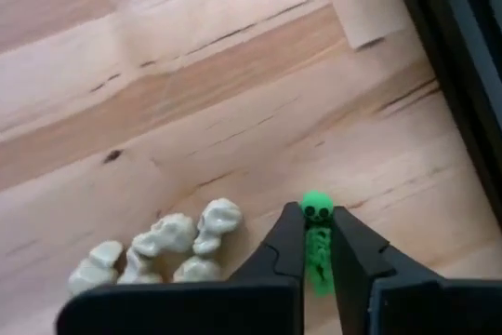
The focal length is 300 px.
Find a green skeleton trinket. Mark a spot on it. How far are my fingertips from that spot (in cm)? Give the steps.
Where the fingertips would meet: at (323, 218), depth ≈ 10.9 cm
Green skeleton trinket: at (314, 232), depth ≈ 8.4 cm
Forward = object depth - fingertip depth = 8.4 - 10.9 = -2.5 cm
Right of the fingertips ≈ -0.5 cm
Down from the fingertips ≈ 0.0 cm
Straight-line distance = sqrt(forward^2 + right^2 + down^2) = sqrt((-2.5)^2 + (-0.5)^2 + 0.0^2) = 2.5 cm
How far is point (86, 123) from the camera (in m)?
0.090
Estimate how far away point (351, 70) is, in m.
0.097
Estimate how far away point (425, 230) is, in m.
0.100
